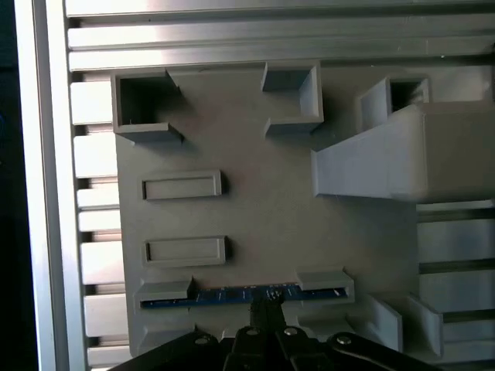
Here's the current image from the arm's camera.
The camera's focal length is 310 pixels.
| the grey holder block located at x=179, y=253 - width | 1.8 centimetres |
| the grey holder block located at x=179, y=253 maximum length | 5.6 centimetres |
